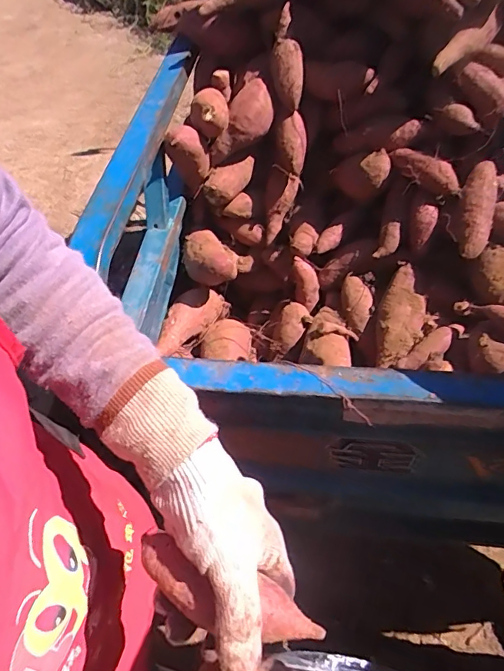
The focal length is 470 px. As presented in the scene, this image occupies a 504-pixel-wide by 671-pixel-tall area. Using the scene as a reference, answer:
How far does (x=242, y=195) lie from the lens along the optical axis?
2.365 ft

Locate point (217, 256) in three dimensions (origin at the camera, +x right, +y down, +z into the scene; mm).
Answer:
(-50, -114, 675)

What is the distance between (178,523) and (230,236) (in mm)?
544

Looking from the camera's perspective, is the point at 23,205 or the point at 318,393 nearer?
the point at 23,205

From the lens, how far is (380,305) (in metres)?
0.661

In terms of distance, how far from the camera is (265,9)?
0.662 metres

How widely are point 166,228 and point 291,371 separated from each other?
0.294 meters

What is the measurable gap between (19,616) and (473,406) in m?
0.411

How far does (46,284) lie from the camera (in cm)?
30.6

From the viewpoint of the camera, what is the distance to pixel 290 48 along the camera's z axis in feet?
2.072

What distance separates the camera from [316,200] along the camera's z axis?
2.394 ft

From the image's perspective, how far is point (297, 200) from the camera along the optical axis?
2.442ft

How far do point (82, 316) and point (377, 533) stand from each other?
0.698 meters

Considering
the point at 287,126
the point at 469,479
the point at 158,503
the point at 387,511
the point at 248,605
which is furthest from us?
the point at 387,511

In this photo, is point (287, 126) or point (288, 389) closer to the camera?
point (288, 389)

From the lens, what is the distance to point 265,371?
506 mm

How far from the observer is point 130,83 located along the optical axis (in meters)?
2.495

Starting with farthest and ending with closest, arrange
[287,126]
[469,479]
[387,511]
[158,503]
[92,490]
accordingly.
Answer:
[387,511] > [287,126] > [469,479] > [92,490] > [158,503]

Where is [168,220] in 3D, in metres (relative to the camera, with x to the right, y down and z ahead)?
(-0.118, -0.163, 0.660)

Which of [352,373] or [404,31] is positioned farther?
[404,31]

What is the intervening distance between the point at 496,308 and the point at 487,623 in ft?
2.561

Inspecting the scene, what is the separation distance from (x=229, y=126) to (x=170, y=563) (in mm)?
568

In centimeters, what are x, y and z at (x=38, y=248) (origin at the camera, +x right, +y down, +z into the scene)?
(-14.1, -5.7, 30.6)
